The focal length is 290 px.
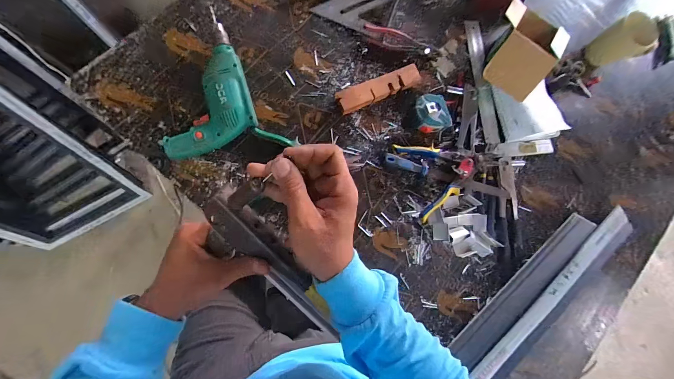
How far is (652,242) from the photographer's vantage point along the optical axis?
0.72m

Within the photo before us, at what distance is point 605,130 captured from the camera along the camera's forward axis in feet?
2.61

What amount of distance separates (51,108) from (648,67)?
2061mm

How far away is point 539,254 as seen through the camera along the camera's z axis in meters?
0.66

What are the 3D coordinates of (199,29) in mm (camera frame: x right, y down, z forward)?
(-290, -338, 605)

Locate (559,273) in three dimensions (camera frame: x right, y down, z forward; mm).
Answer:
(515, 194, 664)

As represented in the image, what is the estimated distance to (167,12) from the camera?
23.44 inches

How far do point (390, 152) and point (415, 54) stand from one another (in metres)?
0.25

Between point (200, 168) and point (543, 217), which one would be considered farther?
point (543, 217)

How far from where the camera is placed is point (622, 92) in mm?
866

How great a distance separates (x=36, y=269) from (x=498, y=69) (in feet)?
5.66

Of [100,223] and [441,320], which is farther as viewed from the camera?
[100,223]

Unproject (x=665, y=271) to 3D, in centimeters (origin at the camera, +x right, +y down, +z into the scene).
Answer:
(196.8, 49.0, 172.3)

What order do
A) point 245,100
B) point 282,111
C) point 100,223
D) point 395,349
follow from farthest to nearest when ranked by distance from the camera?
point 100,223 → point 282,111 → point 245,100 → point 395,349

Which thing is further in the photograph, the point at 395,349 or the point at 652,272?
the point at 652,272

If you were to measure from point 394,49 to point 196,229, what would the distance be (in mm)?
591

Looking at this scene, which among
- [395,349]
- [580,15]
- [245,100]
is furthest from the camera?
[580,15]

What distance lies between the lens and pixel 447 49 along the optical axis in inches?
27.98

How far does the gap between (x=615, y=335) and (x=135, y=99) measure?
7.569 feet

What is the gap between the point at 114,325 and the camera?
0.30 metres

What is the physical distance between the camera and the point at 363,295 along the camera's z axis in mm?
288

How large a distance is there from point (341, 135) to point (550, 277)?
1.893 ft

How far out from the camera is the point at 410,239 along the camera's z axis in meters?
0.63
